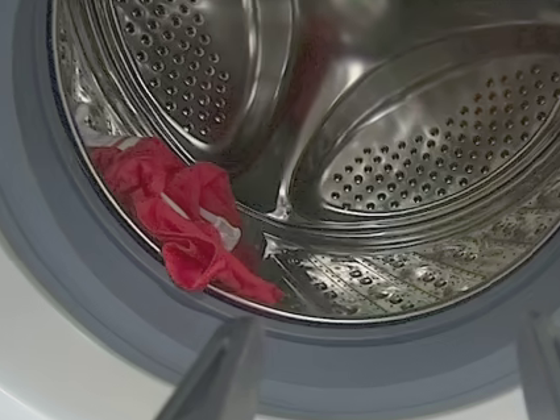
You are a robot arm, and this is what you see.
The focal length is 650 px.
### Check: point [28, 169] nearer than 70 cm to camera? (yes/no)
Yes.

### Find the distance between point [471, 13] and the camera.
64.2 cm.

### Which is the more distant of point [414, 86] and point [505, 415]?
Point [414, 86].

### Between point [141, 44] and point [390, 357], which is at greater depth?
Point [141, 44].

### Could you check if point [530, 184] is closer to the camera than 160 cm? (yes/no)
Yes.

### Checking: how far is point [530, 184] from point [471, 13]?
19.1 cm.

